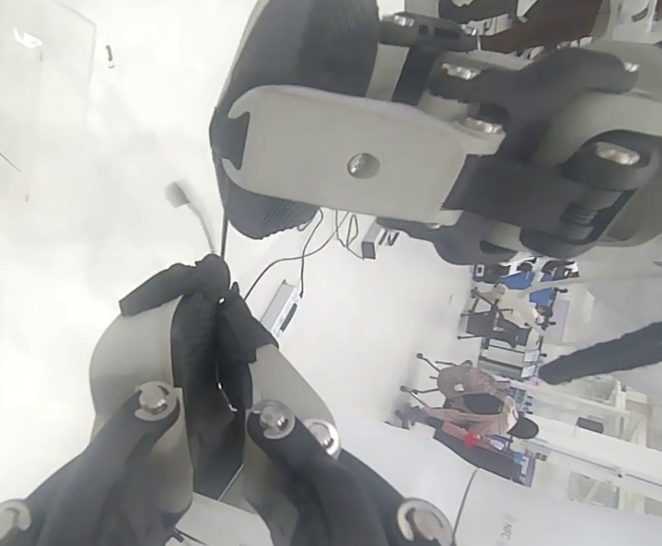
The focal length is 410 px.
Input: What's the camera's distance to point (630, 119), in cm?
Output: 12 cm.
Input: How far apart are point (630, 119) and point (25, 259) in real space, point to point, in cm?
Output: 25 cm.
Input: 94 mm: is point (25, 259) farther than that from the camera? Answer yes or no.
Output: Yes.
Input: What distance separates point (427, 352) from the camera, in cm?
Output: 498 cm.
